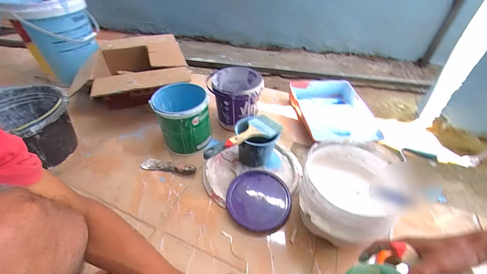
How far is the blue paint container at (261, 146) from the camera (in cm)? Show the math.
Edges: (259, 115), (259, 167)
Real size parallel to the image plane ≈ 17.0 cm
Size in pixels = 167 - 115 = 52 px
Focal length ≈ 220 px
Distance = focal length * real size / size in pixels = 220 * 17.0 / 52 = 71.9 cm
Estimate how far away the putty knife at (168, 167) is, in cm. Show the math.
Edges: (141, 163), (196, 170)
Real size parallel to the image plane ≈ 18.2 cm
Size in pixels = sqrt((196 - 141)^2 + (170 - 163)^2) = 55 px
Distance = focal length * real size / size in pixels = 220 * 18.2 / 55 = 72.8 cm
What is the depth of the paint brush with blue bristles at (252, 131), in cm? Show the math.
Edges: (203, 152), (282, 127)
Real size parallel to the image plane ≈ 24.6 cm
Size in pixels = sqrt((282 - 203)^2 + (152 - 127)^2) = 83 px
Distance = focal length * real size / size in pixels = 220 * 24.6 / 83 = 65.2 cm
